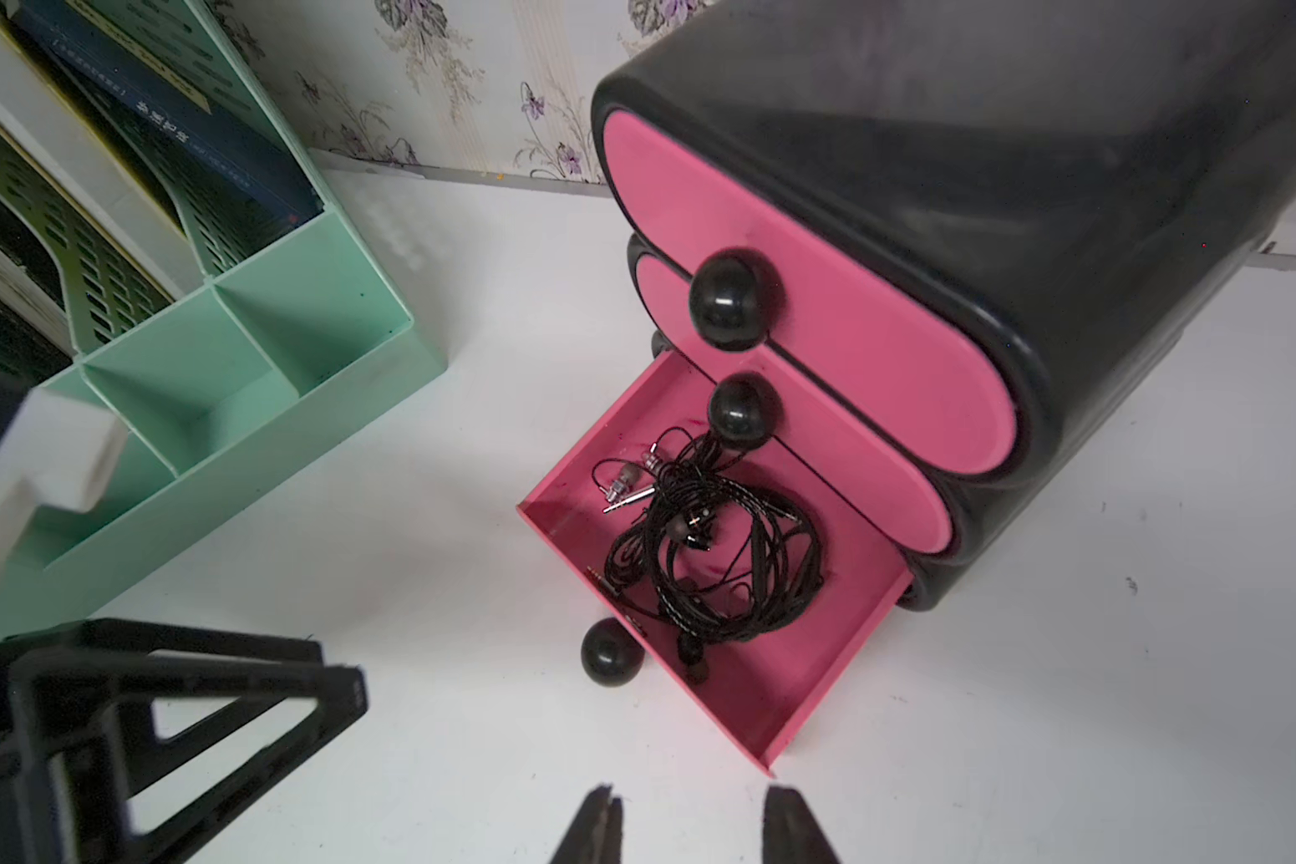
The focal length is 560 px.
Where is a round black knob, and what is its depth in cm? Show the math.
Pixel: (612, 653)
Edges: (589, 629), (630, 680)
Size in the image = √((630 − 589)² + (680 − 629)²) = 65 px
Physical size ≈ 2.9 cm
Depth = focal length × physical size / size in the image = 560 × 2.9 / 65 = 25.0 cm
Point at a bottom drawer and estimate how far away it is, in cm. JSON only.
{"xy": [773, 677], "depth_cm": 27.5}
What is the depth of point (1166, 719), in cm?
24.7
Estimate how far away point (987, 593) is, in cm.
28.0
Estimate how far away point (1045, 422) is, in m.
0.130
